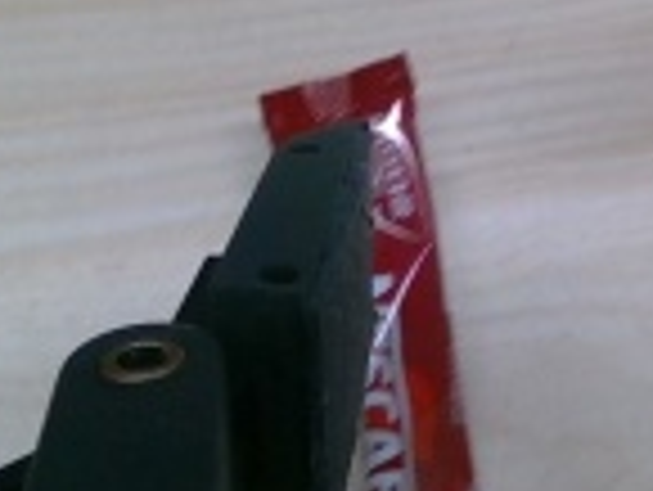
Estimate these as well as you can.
Looking through the camera, point column 159, row 448 is about 6 cm away.
The direct distance between point column 587, row 308 and point column 254, row 173 works out to 6 cm.
The estimated depth of point column 493, row 191 from the camera is 17 cm.
Relative to the camera, point column 587, row 308 sits at a depth of 16 cm.
